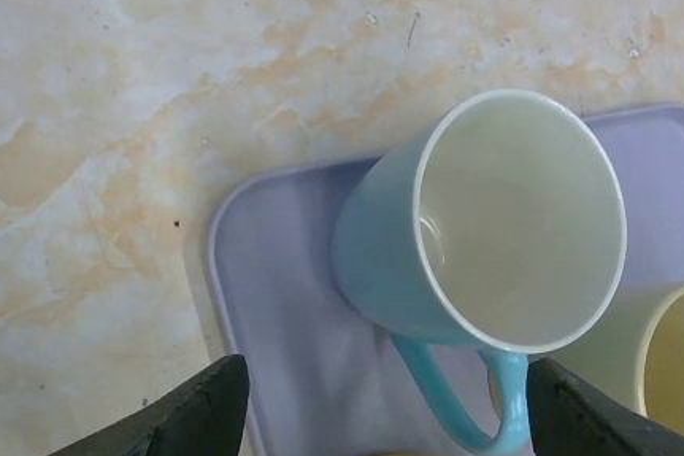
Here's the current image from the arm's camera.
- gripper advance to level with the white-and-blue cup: 10.6 cm
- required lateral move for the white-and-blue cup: Right
